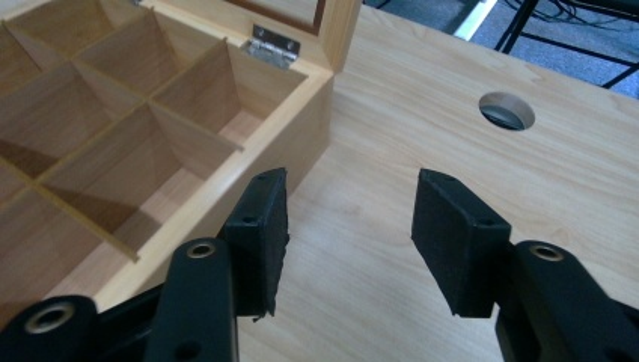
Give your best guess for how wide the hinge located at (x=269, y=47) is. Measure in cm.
1.8
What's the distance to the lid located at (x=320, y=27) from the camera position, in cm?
19.6
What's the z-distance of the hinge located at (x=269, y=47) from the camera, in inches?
8.5
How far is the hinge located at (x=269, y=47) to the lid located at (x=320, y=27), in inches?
1.6
